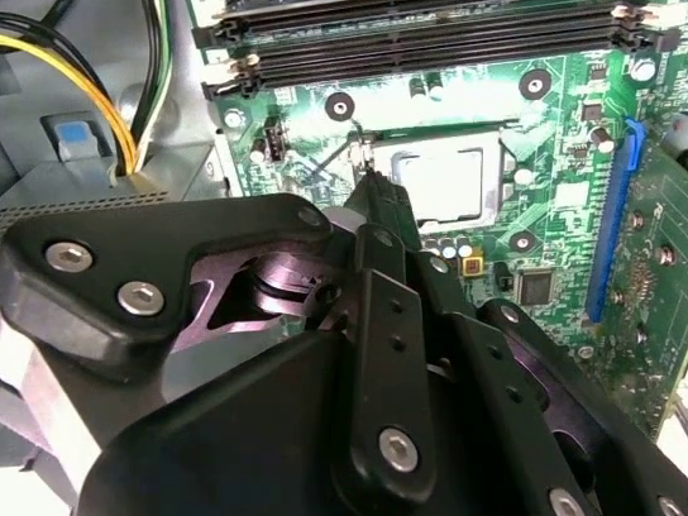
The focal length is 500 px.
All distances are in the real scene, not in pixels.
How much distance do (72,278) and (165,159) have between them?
157 mm

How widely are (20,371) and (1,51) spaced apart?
18.3cm

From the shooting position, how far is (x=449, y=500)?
0.07 meters

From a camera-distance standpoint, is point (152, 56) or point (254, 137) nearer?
point (152, 56)

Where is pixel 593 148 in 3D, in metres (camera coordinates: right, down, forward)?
(0.103, -0.045, 0.203)

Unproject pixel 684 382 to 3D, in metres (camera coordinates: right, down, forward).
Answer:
(0.124, 0.045, 0.183)

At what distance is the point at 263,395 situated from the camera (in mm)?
71

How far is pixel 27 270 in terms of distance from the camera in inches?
2.60

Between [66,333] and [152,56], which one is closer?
[66,333]

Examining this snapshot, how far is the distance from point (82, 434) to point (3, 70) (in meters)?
0.20

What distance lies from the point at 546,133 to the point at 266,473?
0.601ft

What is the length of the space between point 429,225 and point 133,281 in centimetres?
16.7

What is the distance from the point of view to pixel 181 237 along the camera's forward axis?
8.7cm

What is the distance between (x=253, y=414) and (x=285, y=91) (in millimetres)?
154

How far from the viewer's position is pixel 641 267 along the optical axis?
0.20 meters

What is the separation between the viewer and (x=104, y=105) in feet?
0.54

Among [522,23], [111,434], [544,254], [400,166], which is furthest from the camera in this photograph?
[544,254]

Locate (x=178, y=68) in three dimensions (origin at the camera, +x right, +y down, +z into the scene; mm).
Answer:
(-67, -77, 198)

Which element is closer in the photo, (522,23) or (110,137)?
(522,23)

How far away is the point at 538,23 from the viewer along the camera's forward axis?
0.17 m

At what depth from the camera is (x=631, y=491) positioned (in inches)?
3.32

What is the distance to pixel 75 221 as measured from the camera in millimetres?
78

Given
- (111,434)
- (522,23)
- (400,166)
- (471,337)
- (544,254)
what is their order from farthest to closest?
(544,254) > (400,166) > (522,23) > (471,337) > (111,434)
